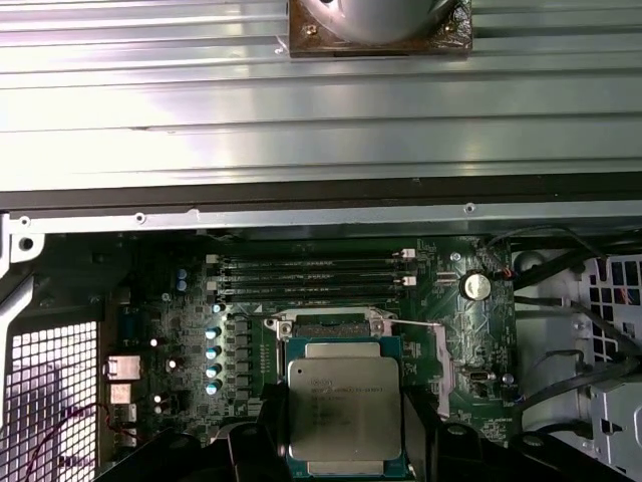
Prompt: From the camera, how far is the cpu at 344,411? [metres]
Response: approximately 0.153 metres

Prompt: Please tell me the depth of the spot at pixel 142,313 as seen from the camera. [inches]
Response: approximately 12.3 inches

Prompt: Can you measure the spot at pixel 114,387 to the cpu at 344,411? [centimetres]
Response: approximately 20.4 centimetres

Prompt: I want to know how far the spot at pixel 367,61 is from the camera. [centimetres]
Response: approximately 35.1 centimetres

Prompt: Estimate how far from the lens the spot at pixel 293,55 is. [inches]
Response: approximately 13.8 inches

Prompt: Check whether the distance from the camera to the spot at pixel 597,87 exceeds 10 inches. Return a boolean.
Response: true

